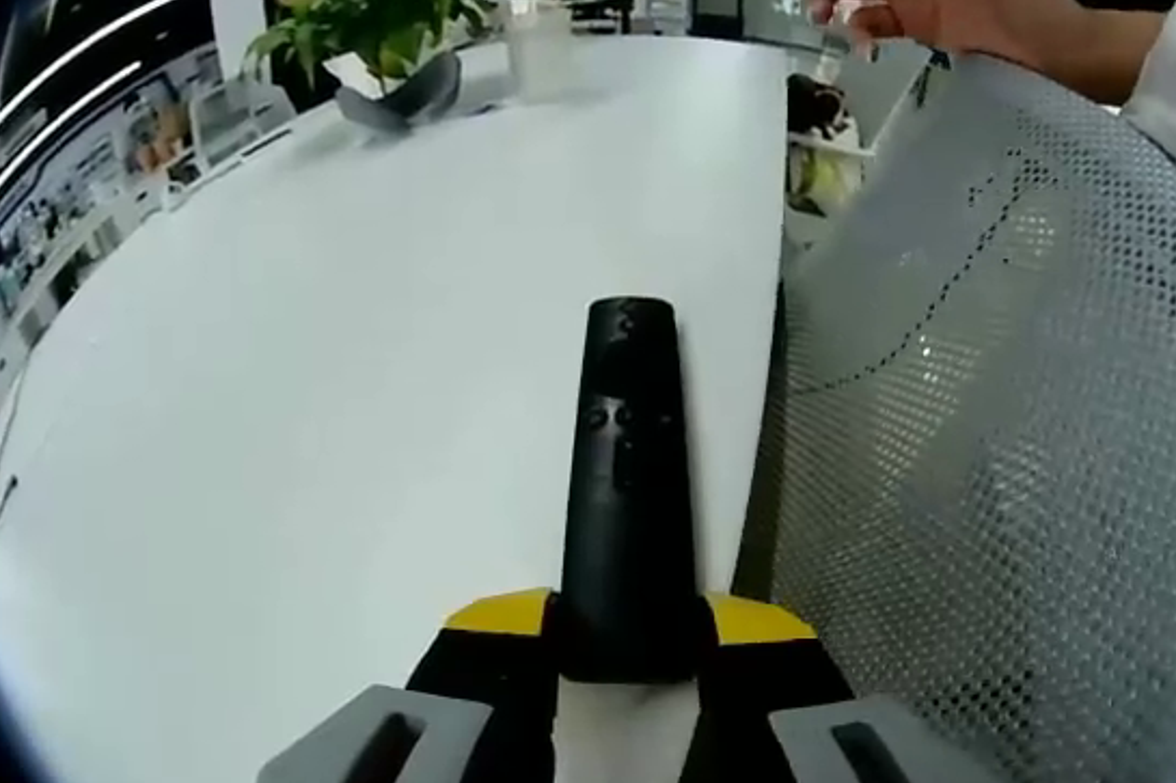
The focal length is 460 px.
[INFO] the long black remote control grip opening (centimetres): 3.5
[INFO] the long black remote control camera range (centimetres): 10.5
